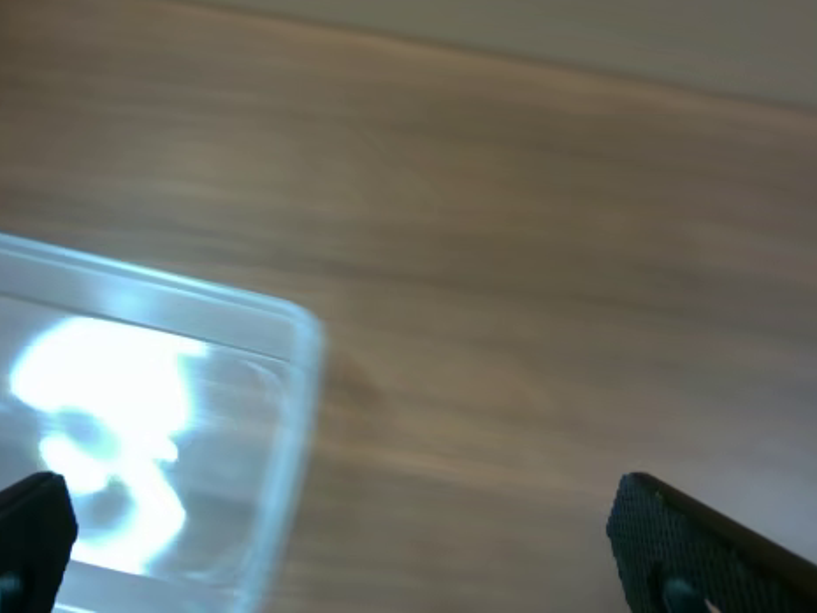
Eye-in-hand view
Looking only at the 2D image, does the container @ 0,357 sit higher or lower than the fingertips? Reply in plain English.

In the 2D image, the container @ 0,357 appears higher than the fingertips.

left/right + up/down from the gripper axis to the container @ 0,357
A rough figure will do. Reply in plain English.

Aligning the claw with the container @ 0,357 in the tool frame takes 25 cm to the left and 14 cm down.

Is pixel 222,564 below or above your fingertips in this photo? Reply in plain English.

Pixel 222,564 appears below the fingertips in the photo.

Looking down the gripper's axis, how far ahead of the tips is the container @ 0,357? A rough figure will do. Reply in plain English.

The gripper's remaining advance to be level with the container @ 0,357 is 27 cm.

